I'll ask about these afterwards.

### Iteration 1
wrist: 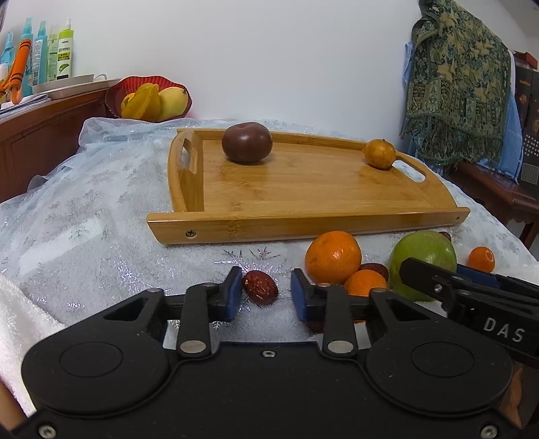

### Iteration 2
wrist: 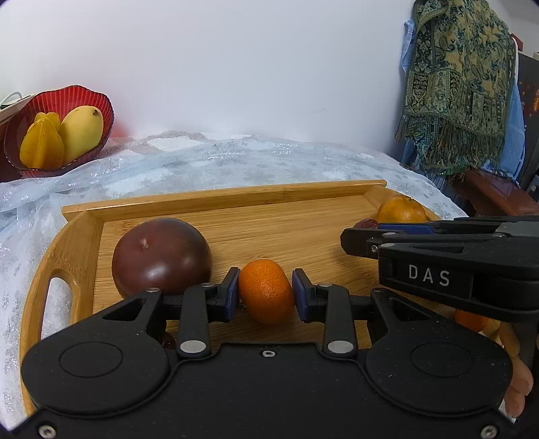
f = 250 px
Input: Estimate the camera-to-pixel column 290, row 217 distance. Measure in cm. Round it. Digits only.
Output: 25
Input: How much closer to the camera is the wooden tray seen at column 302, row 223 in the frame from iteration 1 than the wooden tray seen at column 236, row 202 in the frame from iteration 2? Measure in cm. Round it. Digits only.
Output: 5
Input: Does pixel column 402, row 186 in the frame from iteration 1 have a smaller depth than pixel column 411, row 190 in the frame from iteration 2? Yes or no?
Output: Yes.
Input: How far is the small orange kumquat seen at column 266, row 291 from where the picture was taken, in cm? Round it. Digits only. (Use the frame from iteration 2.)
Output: 12
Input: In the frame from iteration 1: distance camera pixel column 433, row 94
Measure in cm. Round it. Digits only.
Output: 61
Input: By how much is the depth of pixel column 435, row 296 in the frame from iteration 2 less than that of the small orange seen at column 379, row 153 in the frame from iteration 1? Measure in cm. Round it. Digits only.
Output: 29
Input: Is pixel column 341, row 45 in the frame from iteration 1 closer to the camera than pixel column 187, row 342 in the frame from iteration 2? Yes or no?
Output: No.
